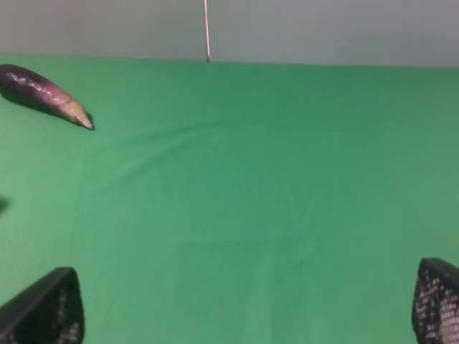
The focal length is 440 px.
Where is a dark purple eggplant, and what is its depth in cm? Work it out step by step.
Pixel: (23, 86)
Opposite edges: (42, 109), (52, 82)
Size in pixels = sqrt((52 - 42)^2 + (109 - 82)^2) = 29 px
Actual size: about 3.7 cm
Depth = focal length * actual size / size in pixels = 440 * 3.7 / 29 = 56.1 cm
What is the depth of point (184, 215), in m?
0.465
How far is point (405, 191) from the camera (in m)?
0.493
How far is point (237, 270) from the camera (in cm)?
41.7
